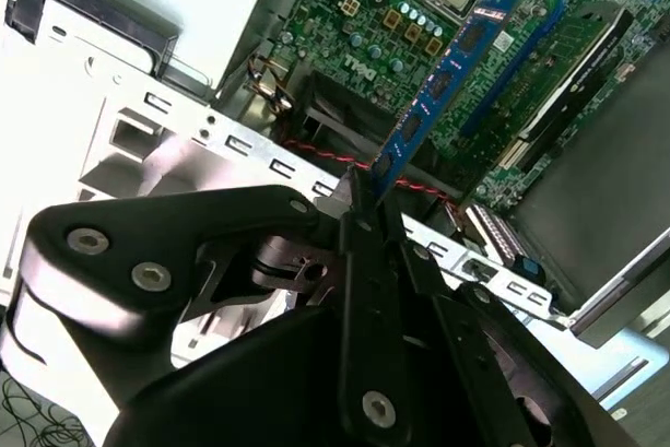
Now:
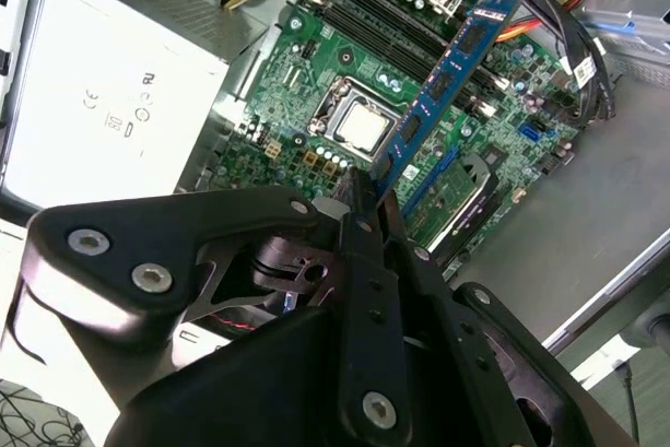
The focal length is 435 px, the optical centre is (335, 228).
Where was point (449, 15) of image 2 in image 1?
out of view
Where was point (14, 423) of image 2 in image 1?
[20, 405]
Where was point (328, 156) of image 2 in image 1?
[413, 16]
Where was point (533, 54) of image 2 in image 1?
out of view
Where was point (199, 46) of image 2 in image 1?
out of view
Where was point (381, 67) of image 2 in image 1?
out of view
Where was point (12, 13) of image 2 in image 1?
out of view
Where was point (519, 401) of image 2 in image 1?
on the gripper
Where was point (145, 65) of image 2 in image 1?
out of view
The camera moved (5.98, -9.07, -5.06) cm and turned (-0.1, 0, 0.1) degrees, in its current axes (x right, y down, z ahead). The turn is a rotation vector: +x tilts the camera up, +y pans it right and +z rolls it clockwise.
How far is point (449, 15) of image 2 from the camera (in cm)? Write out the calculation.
Match in image 1: out of view, so can't triangulate
Estimated depth ≈ 29.2 cm
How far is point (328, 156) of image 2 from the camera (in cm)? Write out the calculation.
Match in image 1: (413, 16)
Lens distortion: small
Without the rotation = (413, 16) rotated by (0.1, 0, -0.1) degrees = (413, 15)
Shift in y = 15 - 156 = -141 px
Pixels from centre = 15 - 228 = -213 px
Depth = (focal length * move down - pixels from centre * move ahead) / shift = (435 * (-9.07) - (-213) * (-5.06)) / (-141) = (-3945.45 - 1077.78) / (-141) = -5023.23 / (-141) = 35.6 cm
